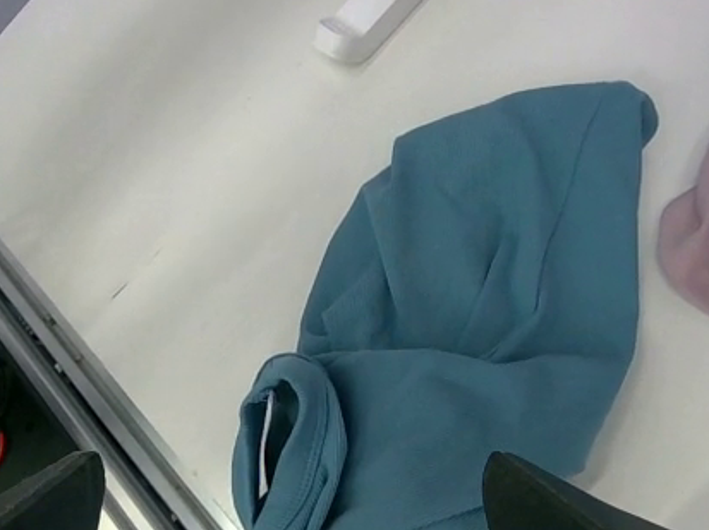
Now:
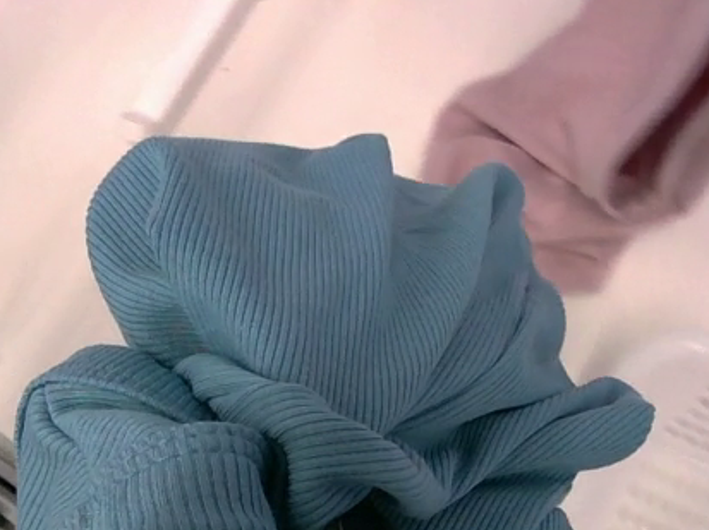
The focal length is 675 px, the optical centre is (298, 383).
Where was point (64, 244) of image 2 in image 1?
[223, 168]
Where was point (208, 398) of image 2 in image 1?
moved
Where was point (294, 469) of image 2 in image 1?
moved
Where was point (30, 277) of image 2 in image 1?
[178, 199]
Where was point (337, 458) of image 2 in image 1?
moved
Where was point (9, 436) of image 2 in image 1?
[118, 377]
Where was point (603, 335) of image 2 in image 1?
out of view
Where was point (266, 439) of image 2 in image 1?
moved
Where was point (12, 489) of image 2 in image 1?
[109, 437]
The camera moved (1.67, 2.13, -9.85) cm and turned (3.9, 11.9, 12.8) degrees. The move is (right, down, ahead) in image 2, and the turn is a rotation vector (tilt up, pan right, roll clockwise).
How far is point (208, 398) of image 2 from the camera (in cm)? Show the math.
Same point in image 1: it moved, so can't triangulate
Depth ≈ 12.6 cm
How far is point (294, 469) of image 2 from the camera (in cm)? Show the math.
Same point in image 1: it moved, so can't triangulate
Depth ≈ 11.2 cm
